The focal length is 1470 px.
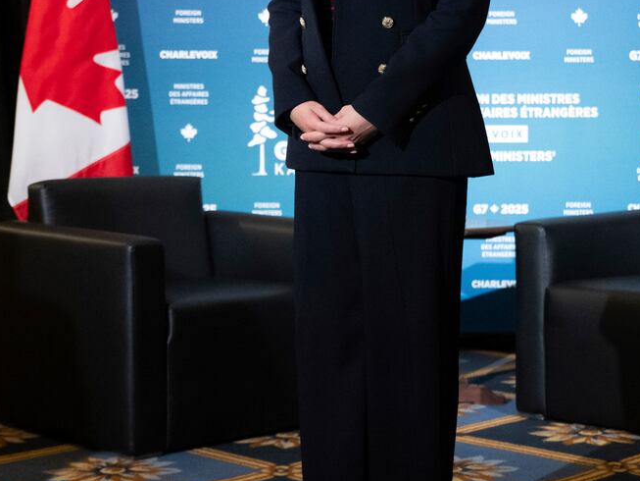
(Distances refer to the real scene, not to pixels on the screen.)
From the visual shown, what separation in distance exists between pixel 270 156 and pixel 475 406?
1.69 m

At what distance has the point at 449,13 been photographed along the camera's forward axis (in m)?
2.40

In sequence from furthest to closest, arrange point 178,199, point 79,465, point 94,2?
point 94,2 > point 178,199 > point 79,465

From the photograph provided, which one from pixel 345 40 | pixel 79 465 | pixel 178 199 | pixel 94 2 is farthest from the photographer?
pixel 94 2

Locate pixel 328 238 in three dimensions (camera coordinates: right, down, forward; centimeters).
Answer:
(2, 0, 252)

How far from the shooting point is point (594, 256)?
14.6ft

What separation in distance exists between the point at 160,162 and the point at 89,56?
0.57 meters

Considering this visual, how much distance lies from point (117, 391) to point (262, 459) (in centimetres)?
42

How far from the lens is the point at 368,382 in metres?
2.52

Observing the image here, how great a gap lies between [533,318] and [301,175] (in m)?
1.92

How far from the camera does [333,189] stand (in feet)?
8.24

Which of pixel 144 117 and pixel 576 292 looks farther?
pixel 144 117

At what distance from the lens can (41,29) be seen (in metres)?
5.55

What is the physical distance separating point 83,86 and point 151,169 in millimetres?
509

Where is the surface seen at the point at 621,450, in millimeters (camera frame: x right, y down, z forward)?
(815, 564, 3958)

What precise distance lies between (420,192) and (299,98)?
0.26 metres

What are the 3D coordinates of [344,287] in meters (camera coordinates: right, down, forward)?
(0.04, 0.08, 2.52)

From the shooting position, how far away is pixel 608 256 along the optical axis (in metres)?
4.50

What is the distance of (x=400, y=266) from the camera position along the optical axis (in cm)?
247

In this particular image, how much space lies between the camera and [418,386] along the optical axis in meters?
2.49

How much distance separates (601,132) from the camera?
573 centimetres

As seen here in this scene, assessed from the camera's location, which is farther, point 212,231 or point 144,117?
point 144,117

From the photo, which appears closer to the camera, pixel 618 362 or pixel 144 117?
pixel 618 362
